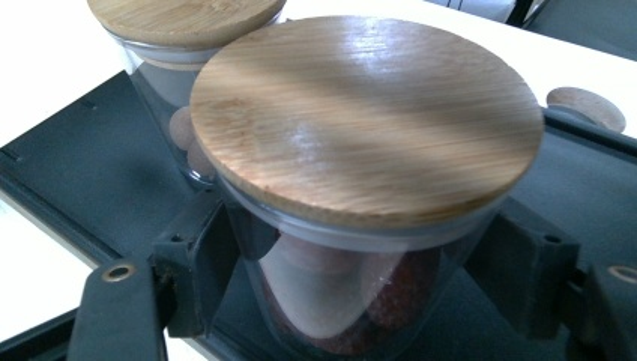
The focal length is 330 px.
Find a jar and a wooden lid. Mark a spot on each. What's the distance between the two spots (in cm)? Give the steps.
Jar: at (172, 33), depth ≈ 9.3 cm
Wooden lid: at (191, 24), depth ≈ 9.5 cm
Gap in the image plane ≈ 0.6 cm
Depth gap = 9.5 - 9.3 = 0.2 cm
Distance = sqrt(gap in the image plane^2 + depth gap^2) = sqrt(0.6^2 + 0.2^2) = 0.6 cm
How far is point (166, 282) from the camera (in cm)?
6.4
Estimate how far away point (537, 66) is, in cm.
25.5
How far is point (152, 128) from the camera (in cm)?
18.7
